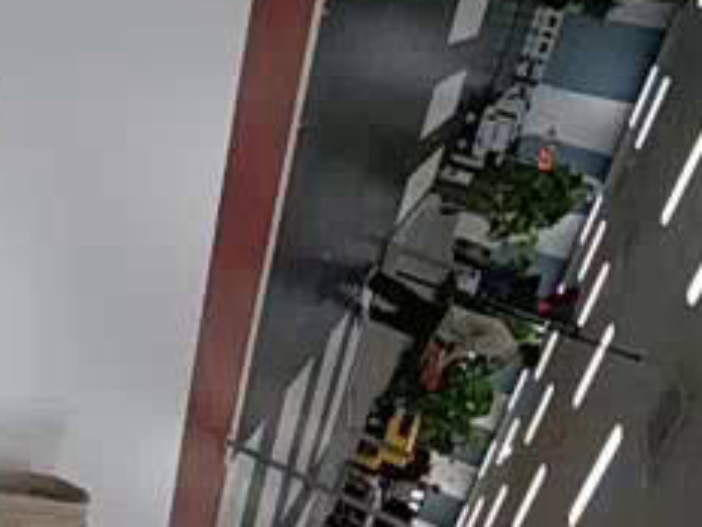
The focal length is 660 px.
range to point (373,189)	5.15 metres
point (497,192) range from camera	9.58 metres
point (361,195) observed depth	4.82 metres
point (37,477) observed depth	0.40 metres
